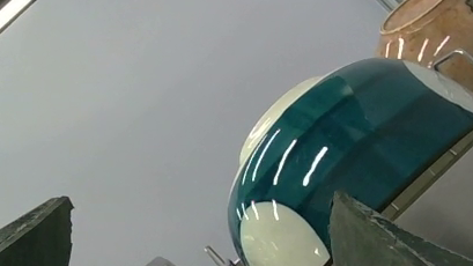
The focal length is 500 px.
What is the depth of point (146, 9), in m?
0.906
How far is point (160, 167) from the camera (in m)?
0.882
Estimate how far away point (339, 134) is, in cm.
16.0
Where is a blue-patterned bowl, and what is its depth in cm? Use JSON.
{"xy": [356, 131], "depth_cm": 15.9}
